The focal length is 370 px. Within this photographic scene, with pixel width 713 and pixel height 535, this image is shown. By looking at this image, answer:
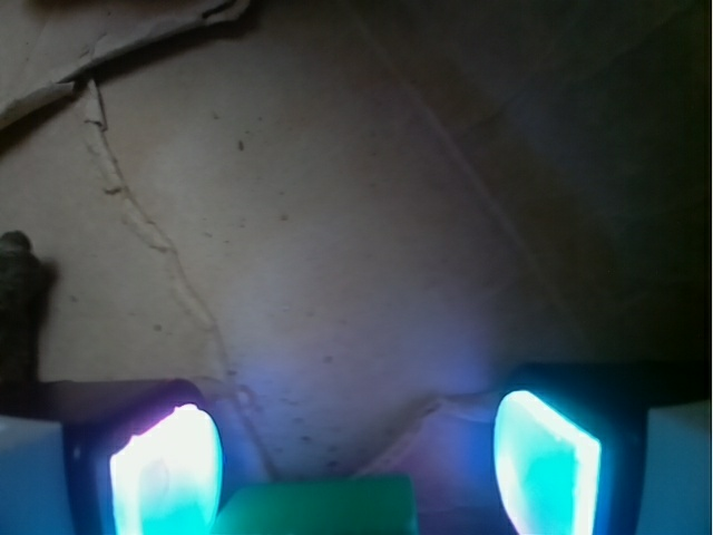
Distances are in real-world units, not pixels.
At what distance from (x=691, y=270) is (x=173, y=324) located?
11.2 centimetres

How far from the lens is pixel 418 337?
7.9 centimetres

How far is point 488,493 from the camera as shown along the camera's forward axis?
0.074 m

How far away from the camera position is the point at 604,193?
7.4 centimetres

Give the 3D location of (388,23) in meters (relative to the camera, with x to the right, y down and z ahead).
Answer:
(0.012, -0.058, 0.083)

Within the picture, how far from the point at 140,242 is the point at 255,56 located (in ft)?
0.169

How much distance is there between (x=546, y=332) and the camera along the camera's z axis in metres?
0.077

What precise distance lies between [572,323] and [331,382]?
2.09 inches

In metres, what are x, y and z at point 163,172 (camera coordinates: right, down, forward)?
(-0.040, -0.023, 0.082)

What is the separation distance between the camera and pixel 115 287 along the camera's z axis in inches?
3.06

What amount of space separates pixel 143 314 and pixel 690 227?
0.385ft

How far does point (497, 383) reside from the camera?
0.076m

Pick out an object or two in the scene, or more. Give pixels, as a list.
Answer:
- green block [318,504]

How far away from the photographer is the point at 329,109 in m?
0.085

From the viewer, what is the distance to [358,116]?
8.4cm
